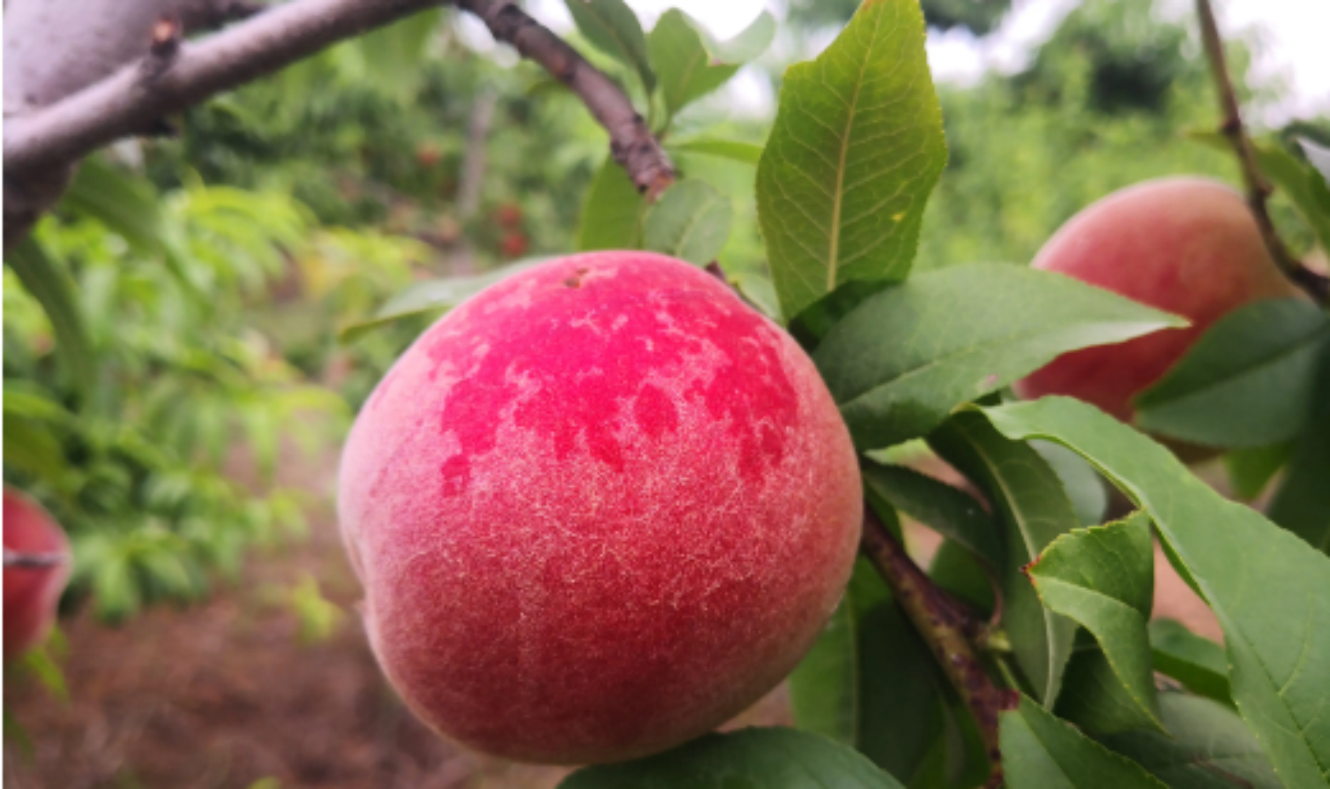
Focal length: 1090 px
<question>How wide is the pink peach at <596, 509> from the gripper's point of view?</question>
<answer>7.2cm</answer>
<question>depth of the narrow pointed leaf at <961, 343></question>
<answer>16.9cm, roughly.</answer>
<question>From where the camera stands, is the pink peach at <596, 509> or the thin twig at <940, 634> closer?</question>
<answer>Going with the pink peach.</answer>
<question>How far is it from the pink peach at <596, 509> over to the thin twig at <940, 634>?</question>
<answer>They're about 6.3cm apart.</answer>
